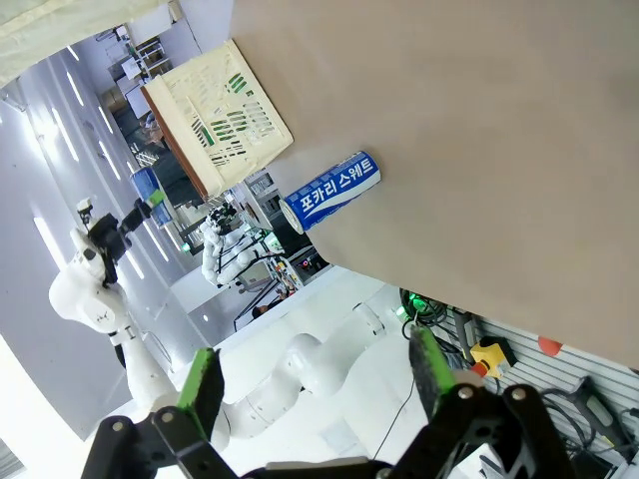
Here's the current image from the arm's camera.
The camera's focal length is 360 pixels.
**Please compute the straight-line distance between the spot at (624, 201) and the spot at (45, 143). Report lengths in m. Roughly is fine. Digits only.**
5.9

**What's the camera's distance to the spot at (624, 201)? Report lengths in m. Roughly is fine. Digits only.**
0.2

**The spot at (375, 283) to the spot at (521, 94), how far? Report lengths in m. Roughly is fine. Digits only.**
1.9

